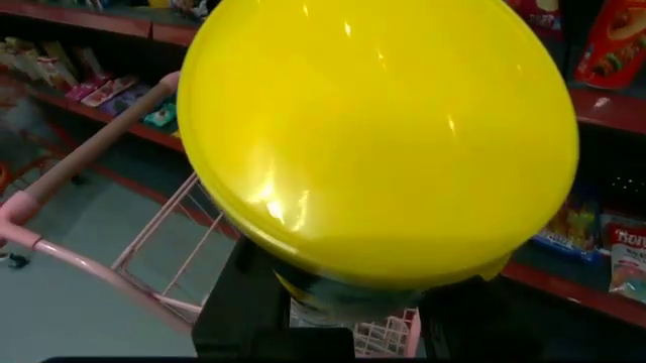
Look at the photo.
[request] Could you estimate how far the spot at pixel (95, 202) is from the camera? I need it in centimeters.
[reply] It's about 181 centimeters away.
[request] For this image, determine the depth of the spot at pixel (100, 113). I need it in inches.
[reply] Approximately 52 inches.
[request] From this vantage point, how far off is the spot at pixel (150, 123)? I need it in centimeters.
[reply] It's 120 centimeters away.
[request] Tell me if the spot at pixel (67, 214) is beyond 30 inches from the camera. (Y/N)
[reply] Y
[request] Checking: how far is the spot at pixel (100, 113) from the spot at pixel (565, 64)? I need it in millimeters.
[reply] They're about 1541 millimeters apart.
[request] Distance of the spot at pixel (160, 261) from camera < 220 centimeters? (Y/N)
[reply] Y
